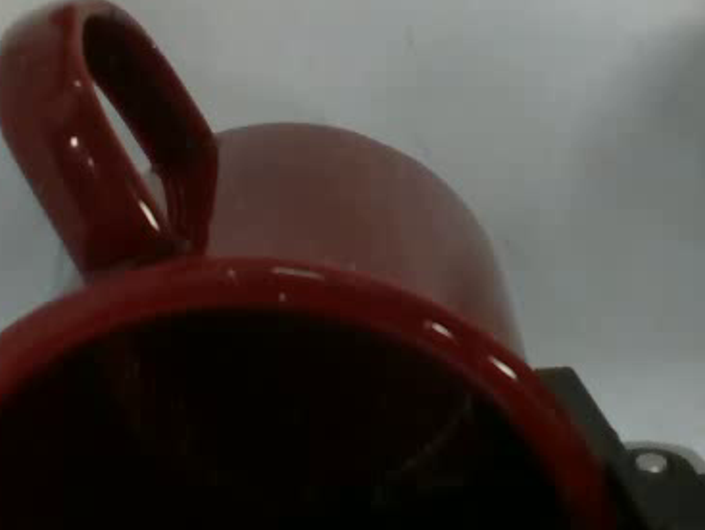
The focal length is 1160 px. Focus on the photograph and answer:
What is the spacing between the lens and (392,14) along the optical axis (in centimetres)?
28.6

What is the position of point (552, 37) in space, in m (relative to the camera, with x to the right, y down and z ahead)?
(0.048, -0.054, 0.280)

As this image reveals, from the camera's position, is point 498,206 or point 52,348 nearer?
point 52,348

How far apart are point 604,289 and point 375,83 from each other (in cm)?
7.7

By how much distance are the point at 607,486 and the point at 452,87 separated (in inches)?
6.27

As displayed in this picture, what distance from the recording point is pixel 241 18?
0.294 metres

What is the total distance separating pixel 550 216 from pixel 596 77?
0.117ft

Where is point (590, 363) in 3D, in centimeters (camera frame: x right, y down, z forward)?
(6.2, 2.6, 30.1)

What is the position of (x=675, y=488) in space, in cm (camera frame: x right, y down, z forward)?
(3.9, 2.7, 14.1)

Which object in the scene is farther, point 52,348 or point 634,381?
point 634,381

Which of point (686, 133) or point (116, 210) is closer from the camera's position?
point (116, 210)

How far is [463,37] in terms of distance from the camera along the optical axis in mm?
284

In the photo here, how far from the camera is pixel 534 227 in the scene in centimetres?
29.3

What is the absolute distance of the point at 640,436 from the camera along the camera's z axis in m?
0.305

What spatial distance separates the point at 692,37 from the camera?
273mm

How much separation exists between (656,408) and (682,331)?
0.073 feet

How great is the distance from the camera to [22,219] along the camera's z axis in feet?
0.935

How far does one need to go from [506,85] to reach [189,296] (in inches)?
6.72

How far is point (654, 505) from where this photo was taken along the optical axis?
0.136 m

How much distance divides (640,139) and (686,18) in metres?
0.029

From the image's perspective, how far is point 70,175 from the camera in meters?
0.139
